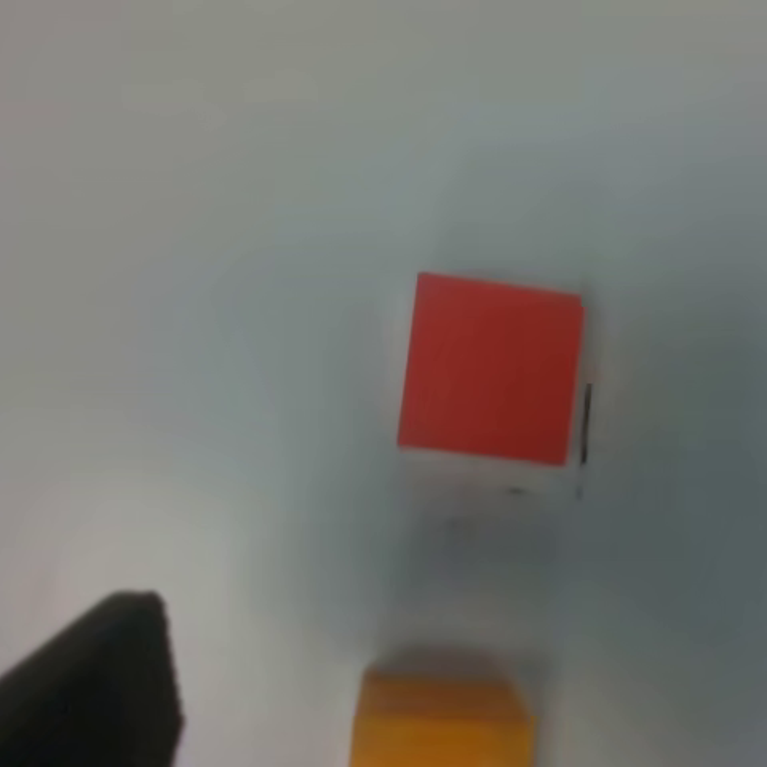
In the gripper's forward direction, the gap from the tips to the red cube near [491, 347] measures 4.5 in.
